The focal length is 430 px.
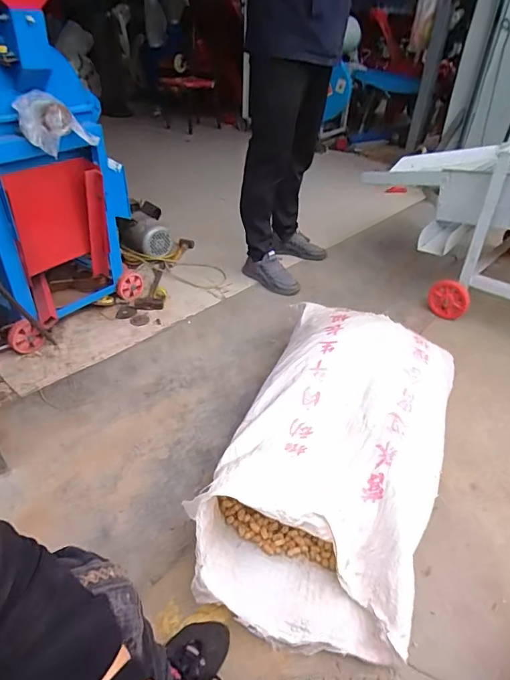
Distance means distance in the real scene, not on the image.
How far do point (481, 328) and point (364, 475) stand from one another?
2.918 feet

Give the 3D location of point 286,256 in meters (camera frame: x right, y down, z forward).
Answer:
(0.136, -0.356, 1.854)

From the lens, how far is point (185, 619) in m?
0.800

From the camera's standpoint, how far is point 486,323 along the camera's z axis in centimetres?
153.5

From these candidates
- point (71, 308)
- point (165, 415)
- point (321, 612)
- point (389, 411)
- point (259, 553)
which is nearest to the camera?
point (321, 612)

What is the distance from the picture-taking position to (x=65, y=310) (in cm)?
141.3

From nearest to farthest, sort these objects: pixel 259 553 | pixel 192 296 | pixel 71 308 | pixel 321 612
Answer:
1. pixel 321 612
2. pixel 259 553
3. pixel 71 308
4. pixel 192 296

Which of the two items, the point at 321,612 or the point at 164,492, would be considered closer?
the point at 321,612

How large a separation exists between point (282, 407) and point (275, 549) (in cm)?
30.4

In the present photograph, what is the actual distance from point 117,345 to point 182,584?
30.01 inches

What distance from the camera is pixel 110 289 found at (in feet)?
4.965

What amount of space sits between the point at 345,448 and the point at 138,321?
85.0cm

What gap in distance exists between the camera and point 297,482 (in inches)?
33.06

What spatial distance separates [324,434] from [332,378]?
0.137 m

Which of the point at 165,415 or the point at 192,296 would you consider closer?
the point at 165,415

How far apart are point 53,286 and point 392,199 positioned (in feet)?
6.236

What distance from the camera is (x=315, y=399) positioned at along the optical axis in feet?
3.355

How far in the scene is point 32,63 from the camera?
3.583 ft

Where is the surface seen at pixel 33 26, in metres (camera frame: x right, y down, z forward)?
(-0.508, -0.718, 0.993)

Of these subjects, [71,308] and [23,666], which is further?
[71,308]

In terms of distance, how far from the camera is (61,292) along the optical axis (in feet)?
5.079

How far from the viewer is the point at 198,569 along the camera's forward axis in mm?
772

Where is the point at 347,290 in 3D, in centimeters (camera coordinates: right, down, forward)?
(36.5, -19.5, 172.1)
